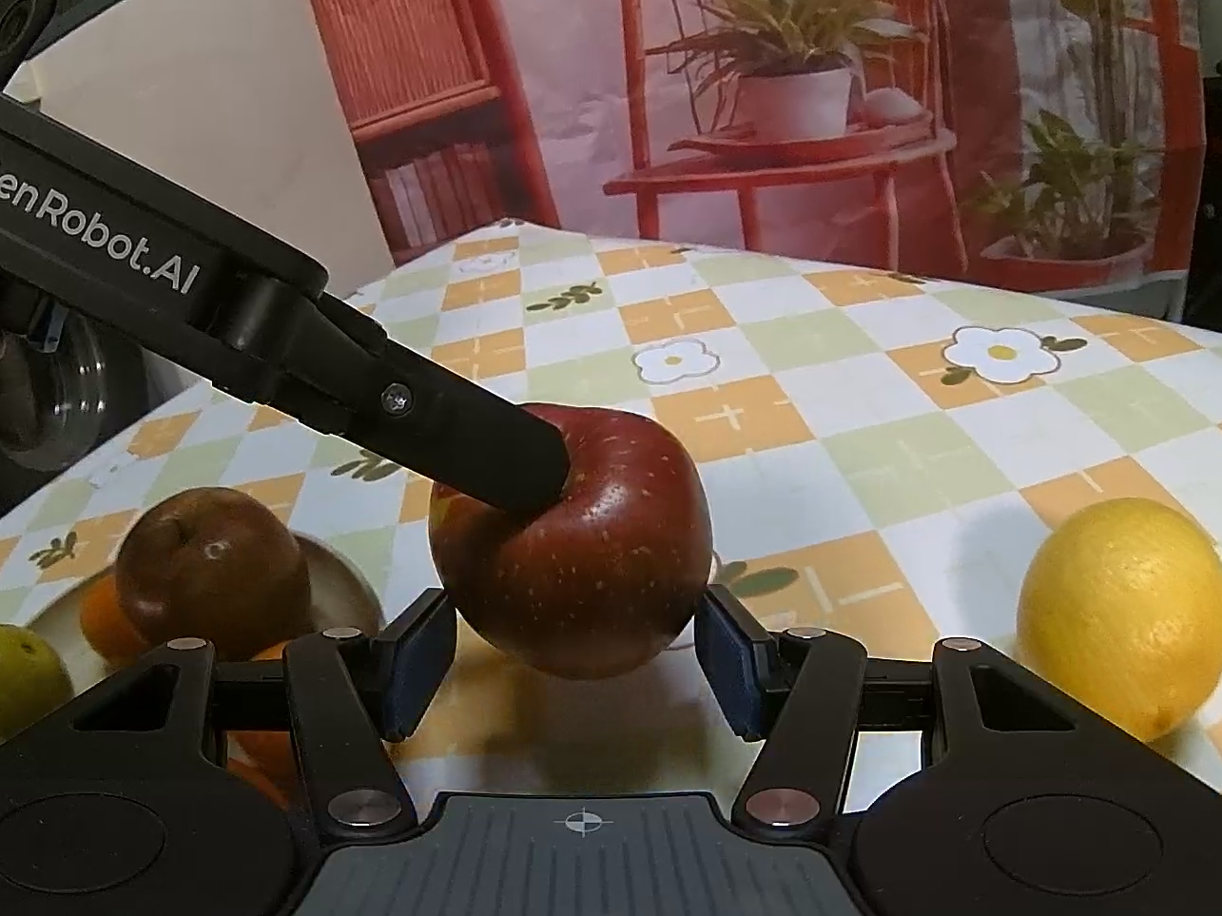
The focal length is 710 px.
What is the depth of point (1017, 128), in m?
0.742
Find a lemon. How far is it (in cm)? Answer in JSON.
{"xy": [1128, 607], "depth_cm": 10.9}
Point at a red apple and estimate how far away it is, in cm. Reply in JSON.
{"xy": [584, 590], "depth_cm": 11.9}
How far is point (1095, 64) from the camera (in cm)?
67.6
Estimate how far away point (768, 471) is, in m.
0.250
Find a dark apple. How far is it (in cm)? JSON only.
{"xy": [208, 564], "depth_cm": 18.1}
